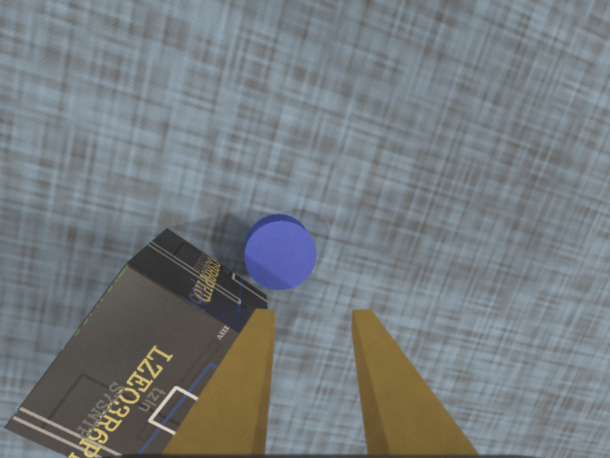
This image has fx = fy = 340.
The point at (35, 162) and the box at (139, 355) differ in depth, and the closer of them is the box at (139, 355).
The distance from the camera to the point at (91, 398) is 16.8 centimeters.
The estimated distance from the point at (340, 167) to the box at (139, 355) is 16.4 centimeters.
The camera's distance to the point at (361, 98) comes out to 23.0 centimeters.
